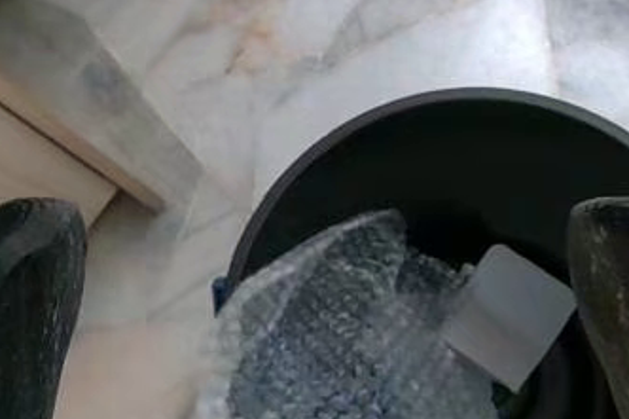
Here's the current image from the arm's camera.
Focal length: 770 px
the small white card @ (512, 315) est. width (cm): 9
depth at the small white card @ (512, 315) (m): 0.66
